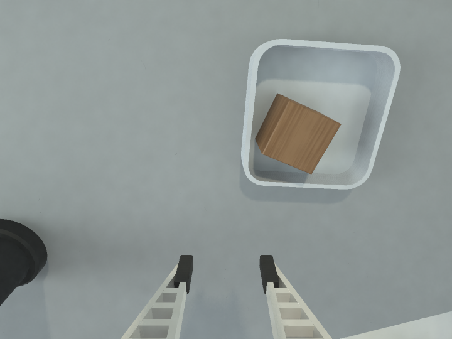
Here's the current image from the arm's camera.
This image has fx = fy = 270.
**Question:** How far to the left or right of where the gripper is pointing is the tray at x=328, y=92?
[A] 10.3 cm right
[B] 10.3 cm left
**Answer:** [A] 10.3 cm right

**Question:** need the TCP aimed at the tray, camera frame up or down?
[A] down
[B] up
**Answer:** [B] up

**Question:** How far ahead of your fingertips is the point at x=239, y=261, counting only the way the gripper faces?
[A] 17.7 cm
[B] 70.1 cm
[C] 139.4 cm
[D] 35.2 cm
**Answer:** [A] 17.7 cm

